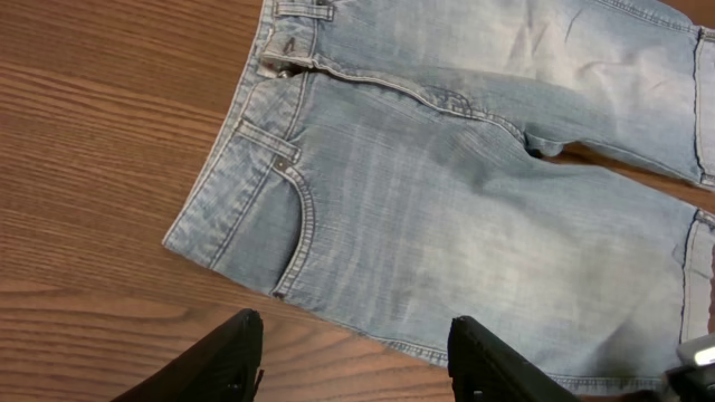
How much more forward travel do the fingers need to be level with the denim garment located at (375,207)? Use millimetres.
219 millimetres in the pointing direction.
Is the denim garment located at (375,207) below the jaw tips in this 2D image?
No.
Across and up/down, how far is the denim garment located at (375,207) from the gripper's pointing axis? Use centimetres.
You'd move 1.6 centimetres right and 7.5 centimetres down.
